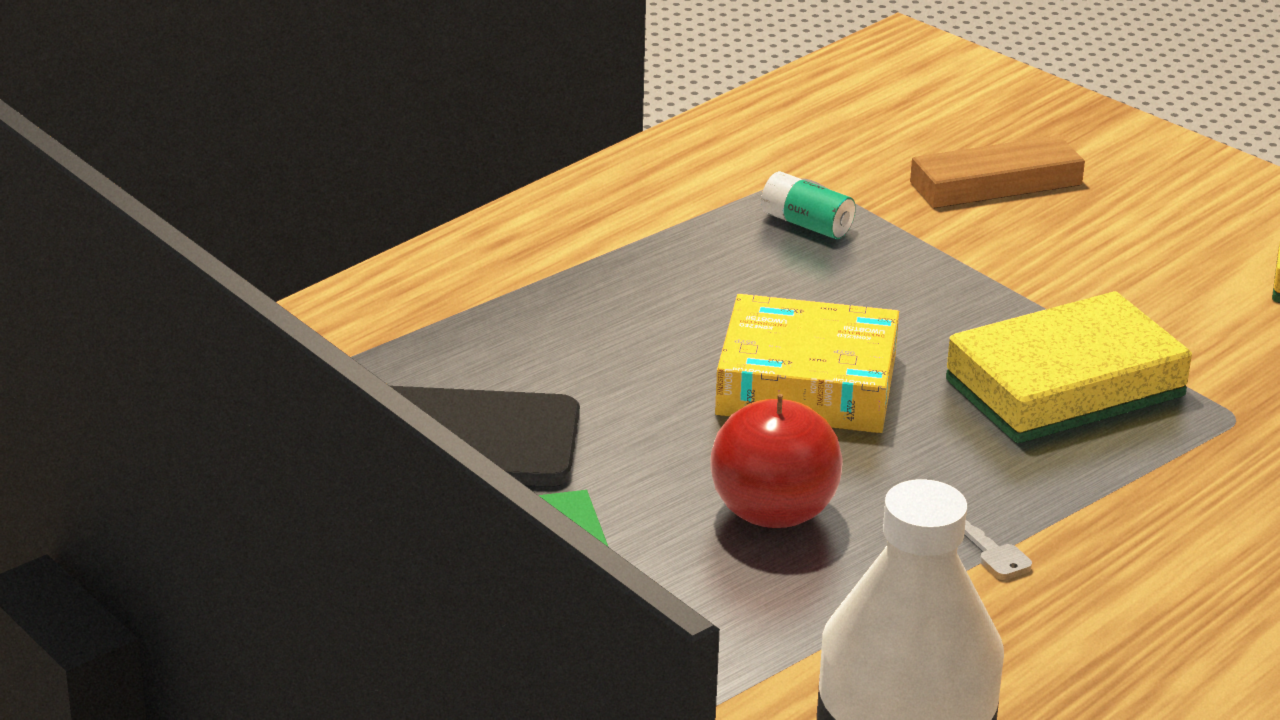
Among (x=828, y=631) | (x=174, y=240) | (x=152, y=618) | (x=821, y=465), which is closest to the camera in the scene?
(x=174, y=240)

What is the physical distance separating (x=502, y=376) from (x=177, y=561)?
2.255 feet

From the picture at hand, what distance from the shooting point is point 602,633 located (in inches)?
24.69

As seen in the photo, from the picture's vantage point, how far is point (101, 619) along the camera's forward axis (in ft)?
2.777

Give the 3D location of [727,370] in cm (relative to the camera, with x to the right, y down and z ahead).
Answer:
(4.6, 0.5, 143.9)

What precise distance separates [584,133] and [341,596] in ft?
4.510

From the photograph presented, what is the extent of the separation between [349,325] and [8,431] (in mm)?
658

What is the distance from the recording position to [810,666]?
4.199 feet

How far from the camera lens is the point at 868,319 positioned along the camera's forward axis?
4.868 ft

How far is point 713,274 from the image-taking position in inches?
62.13

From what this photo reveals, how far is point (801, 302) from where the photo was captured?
1497 mm

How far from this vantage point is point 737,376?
1.439 meters

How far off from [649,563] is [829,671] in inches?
12.24

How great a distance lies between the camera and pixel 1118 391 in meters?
1.453

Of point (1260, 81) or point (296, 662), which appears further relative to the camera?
point (1260, 81)

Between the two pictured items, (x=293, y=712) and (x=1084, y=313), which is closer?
(x=293, y=712)

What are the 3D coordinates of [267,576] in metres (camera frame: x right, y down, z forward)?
(-0.102, 0.059, 0.756)
